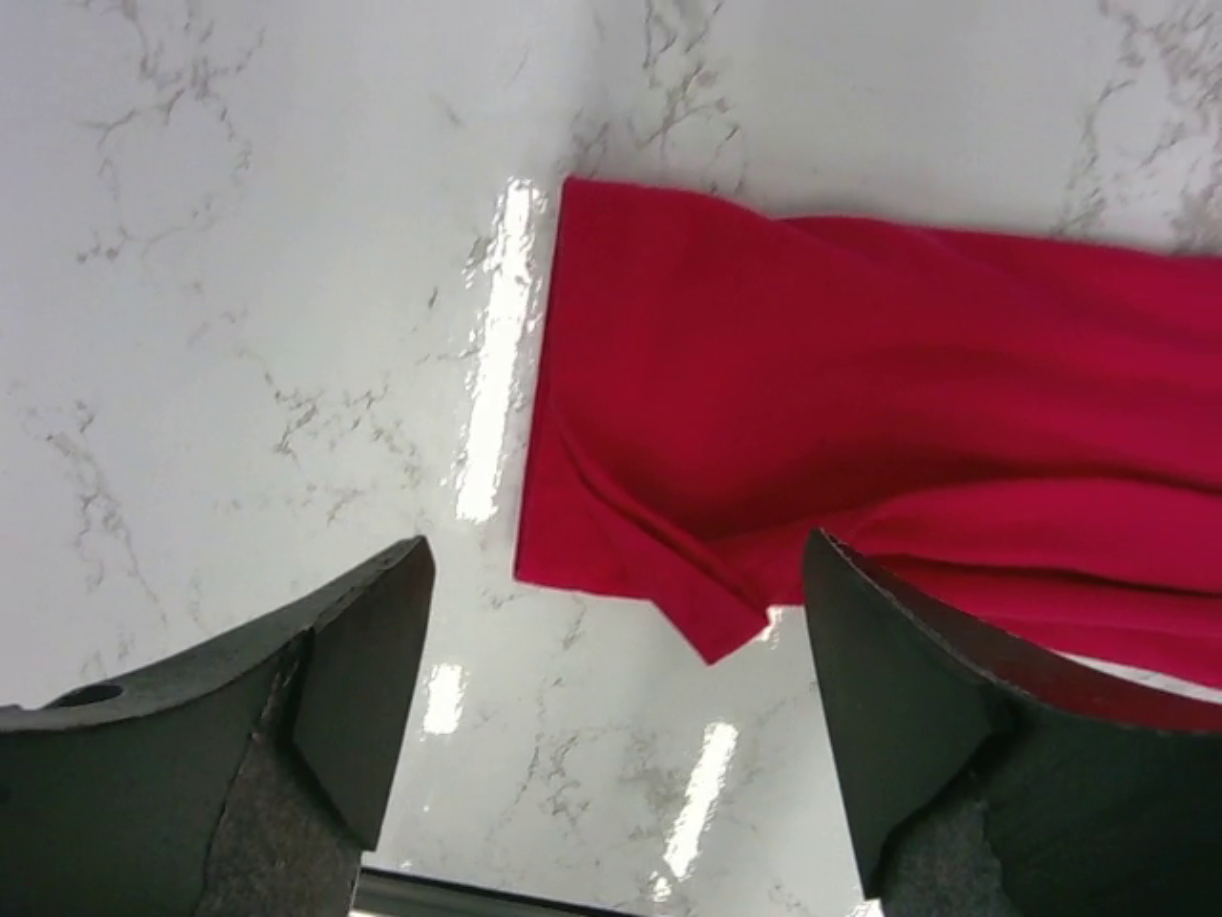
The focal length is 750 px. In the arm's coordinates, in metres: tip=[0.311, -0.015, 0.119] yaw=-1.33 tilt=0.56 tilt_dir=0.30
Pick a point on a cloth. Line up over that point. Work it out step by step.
Cloth: at (990, 409)
Going straight down, the gripper lands at: (628, 422)
Gap right in the picture ≈ 0.118 m
Gap up in the picture ≈ 0.004 m
Picture right, in the arm's axes = (cos(yaw), sin(yaw)) = (cos(-1.33), sin(-1.33)) = (0.238, -0.971)
Picture up, in the arm's axes = (-sin(yaw), cos(yaw)) = (0.971, 0.238)
Move = gap right × picture right + gap up × picture up = 0.118 × (0.238, -0.971) + 0.004 × (0.971, 0.238) = (0.032, -0.114) m
Goal = tip + move = (0.311, -0.015) + (0.032, -0.114) = (0.343, -0.129) m
Length of the move = √(0.032² + (-0.114)²) = 0.118 m
Lined up to begin with (within 0.02 m)? 0.118 ≥ 0.02, so no
